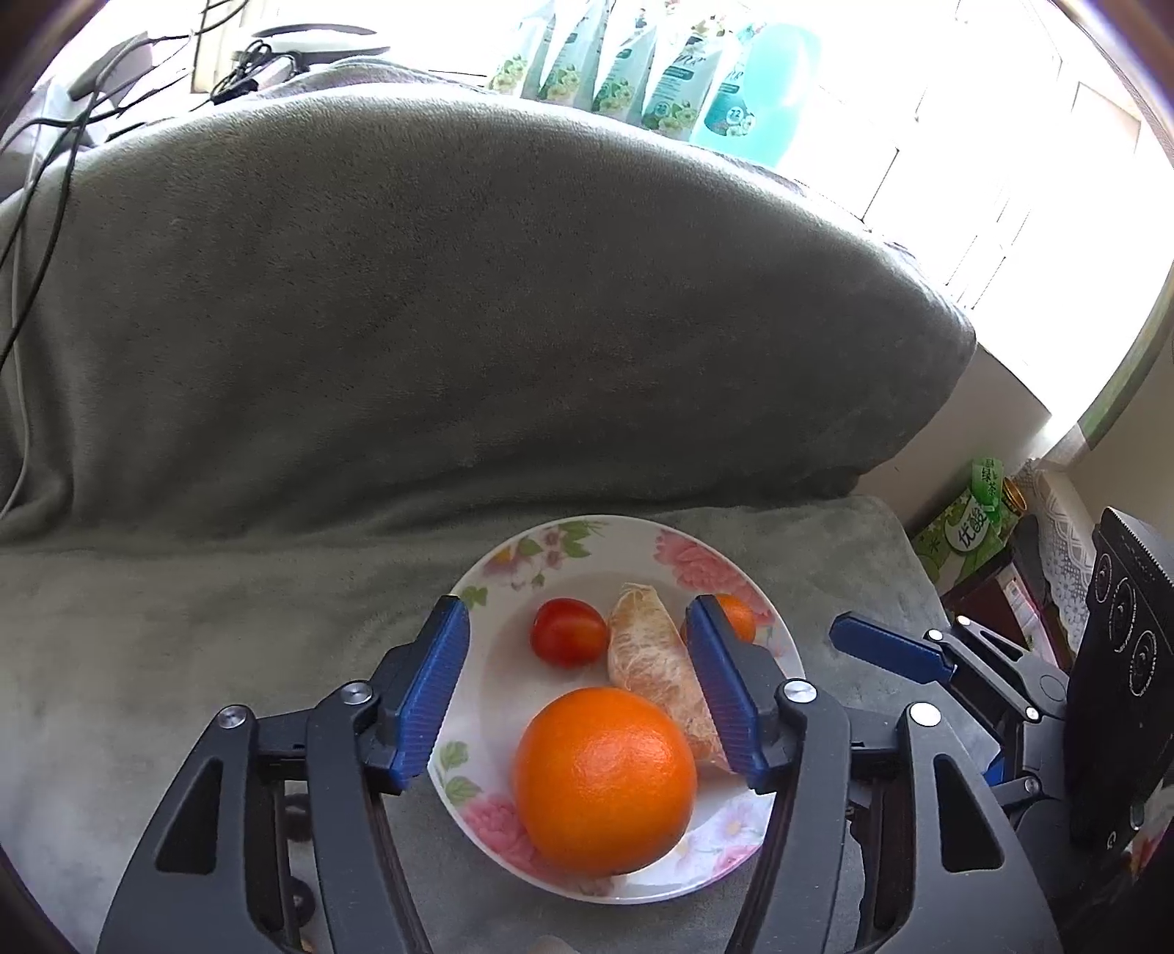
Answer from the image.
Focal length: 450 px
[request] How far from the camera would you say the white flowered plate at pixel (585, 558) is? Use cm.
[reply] I'd estimate 21.4cm.
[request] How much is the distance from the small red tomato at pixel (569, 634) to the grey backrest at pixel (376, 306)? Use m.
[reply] Looks like 0.153m.
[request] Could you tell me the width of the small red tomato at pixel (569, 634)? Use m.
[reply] Close to 0.033m.
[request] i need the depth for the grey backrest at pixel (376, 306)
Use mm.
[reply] Maybe 147mm.
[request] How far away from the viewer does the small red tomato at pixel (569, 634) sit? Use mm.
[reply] That's 184mm.
